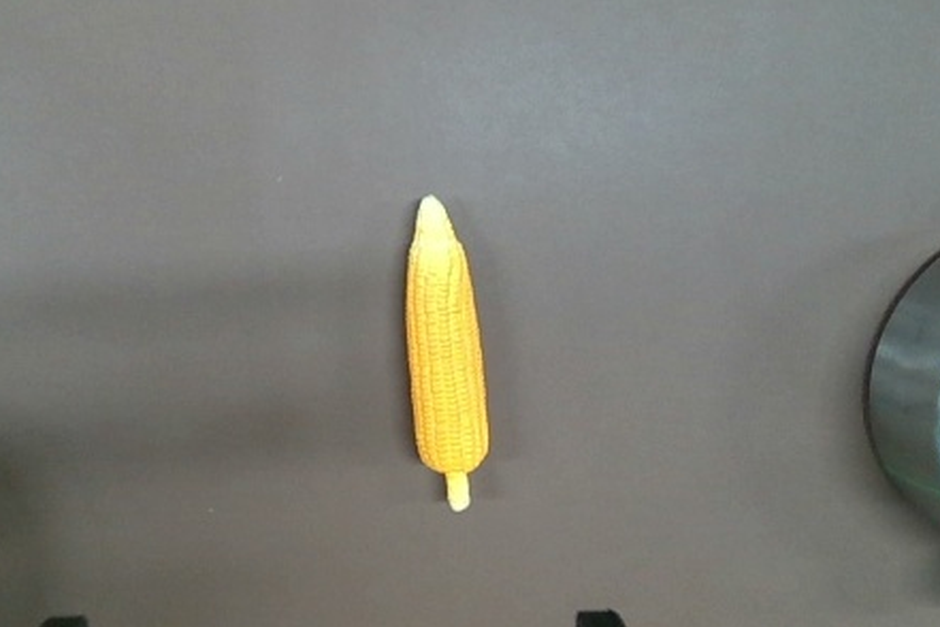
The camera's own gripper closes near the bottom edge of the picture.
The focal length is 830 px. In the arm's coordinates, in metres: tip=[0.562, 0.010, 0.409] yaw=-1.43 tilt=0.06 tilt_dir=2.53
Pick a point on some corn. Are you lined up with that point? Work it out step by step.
Corn: pixel (450, 416)
Going straight down, the gripper lands at: (393, 315)
Offset right in the picture: about 0.037 m
Offset up in the picture: about -0.061 m
Picture right, in the arm's axes = (cos(yaw), sin(yaw)) = (cos(-1.43), sin(-1.43)) = (0.140, -0.990)
Picture up, in the arm's axes = (-sin(yaw), cos(yaw)) = (0.990, 0.140)
Move = offset right * picture right + offset up * picture up = 0.037 * (0.140, -0.990) + (-0.061) * (0.990, 0.140) = (-0.055, -0.045) m
New position = tip + move = (0.562, 0.010) + (-0.055, -0.045) = (0.507, -0.035) m
Distance to move = sqrt((-0.055)^2 + (-0.045)^2) = 0.071 m
Lined up (within 0.02 m)? 0.071 >= 0.02, so no
